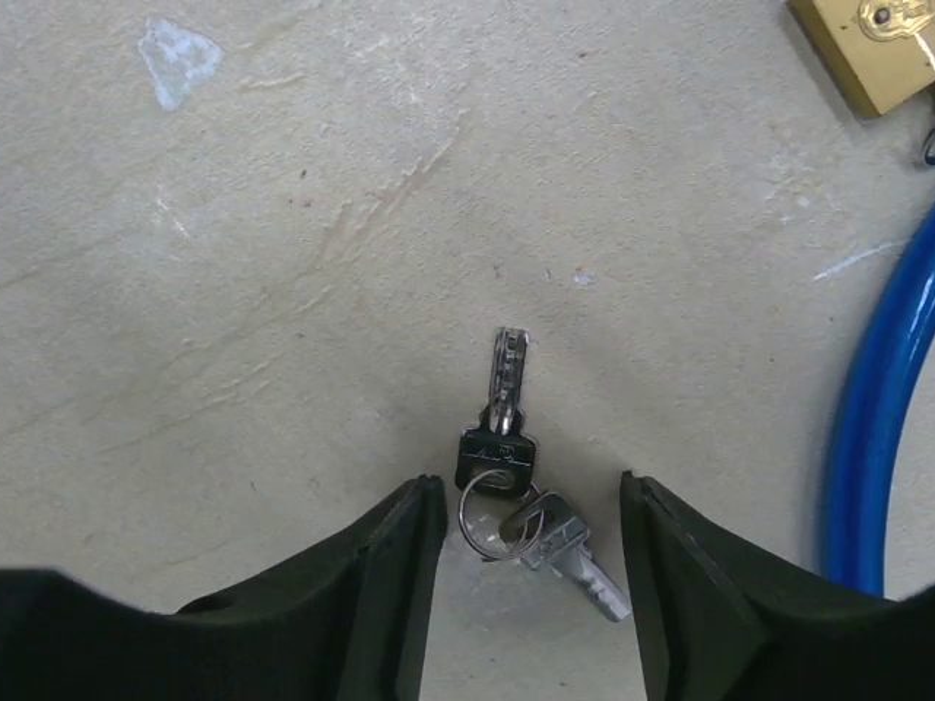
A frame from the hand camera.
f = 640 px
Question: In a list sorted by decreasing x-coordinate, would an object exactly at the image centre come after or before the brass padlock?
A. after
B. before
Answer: A

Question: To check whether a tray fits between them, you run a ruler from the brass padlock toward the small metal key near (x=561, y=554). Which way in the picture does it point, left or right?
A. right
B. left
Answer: B

